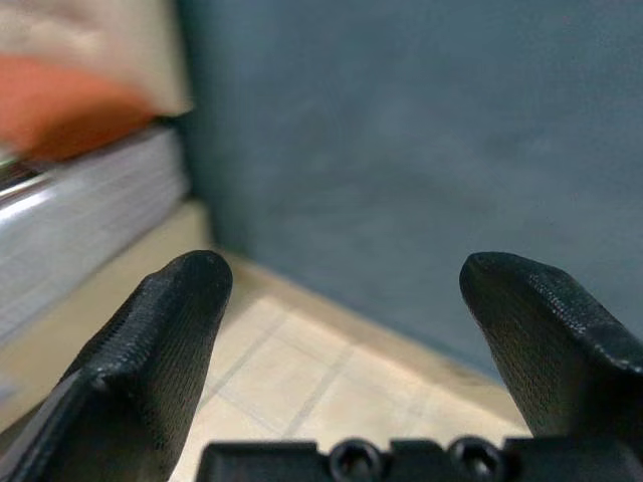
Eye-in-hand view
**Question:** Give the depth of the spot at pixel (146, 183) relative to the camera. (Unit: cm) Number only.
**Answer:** 80.3

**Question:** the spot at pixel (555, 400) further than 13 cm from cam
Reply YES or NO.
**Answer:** NO

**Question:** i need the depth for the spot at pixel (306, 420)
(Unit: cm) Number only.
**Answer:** 83.9

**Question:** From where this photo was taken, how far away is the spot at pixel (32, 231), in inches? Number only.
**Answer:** 24.7

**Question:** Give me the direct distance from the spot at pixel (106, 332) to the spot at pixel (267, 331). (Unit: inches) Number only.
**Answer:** 38.0

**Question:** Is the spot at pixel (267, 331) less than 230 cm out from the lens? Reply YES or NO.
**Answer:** YES

